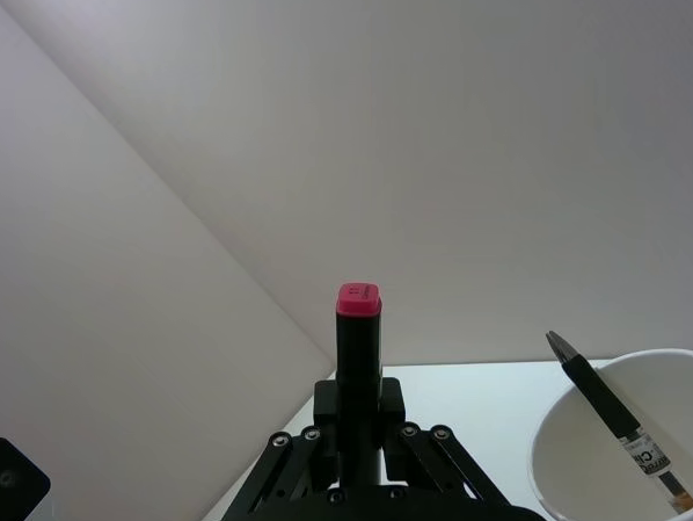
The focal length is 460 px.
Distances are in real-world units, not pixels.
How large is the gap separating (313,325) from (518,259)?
490 mm

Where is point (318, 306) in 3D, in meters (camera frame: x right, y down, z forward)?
(-0.047, 0.076, 0.747)

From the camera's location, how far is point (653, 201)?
0.275 m

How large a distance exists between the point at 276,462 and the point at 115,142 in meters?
0.770

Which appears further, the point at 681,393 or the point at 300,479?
the point at 681,393

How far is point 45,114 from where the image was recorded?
28.24 inches

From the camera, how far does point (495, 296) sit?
443 mm

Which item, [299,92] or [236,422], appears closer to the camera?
[299,92]

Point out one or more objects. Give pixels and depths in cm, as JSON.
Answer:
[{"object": "slim dark pen", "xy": [612, 414], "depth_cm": 20.8}]

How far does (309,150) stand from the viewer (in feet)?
1.541

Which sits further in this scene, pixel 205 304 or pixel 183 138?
pixel 205 304

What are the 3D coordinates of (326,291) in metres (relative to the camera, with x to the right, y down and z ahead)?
(-0.030, 0.047, 0.683)

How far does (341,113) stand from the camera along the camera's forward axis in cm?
39.9

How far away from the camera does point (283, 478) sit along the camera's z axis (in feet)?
0.415

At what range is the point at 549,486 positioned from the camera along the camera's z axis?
0.198 m

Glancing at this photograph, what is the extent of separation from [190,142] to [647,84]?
55.0 cm

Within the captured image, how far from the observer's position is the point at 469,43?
27.9 centimetres

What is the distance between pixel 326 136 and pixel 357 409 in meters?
0.332
